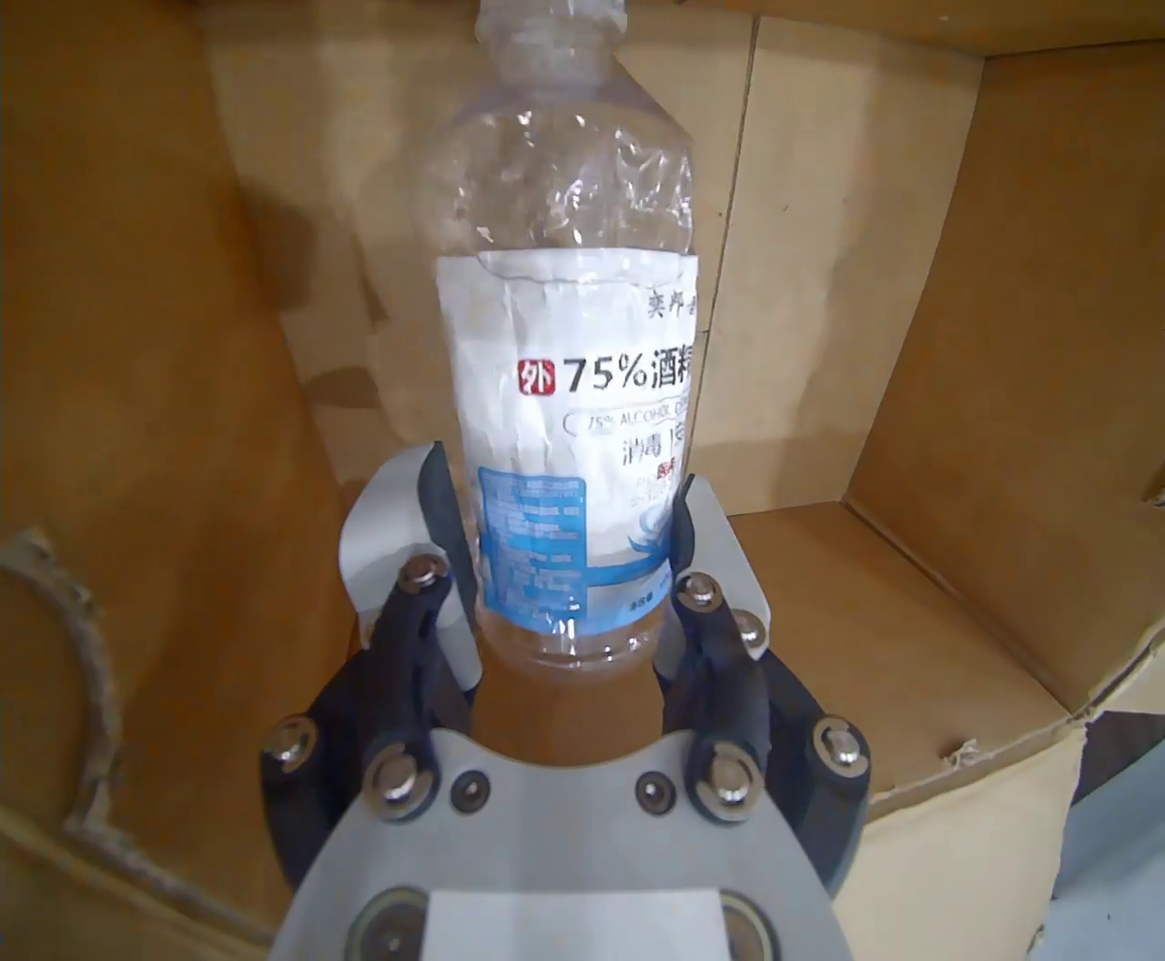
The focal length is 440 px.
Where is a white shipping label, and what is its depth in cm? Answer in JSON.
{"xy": [568, 348], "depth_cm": 8.3}
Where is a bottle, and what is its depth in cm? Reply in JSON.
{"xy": [556, 191], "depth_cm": 7.4}
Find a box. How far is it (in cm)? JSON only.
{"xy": [928, 421], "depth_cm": 21.4}
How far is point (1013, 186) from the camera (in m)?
0.15
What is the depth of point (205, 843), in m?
0.08
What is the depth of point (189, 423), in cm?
9.8
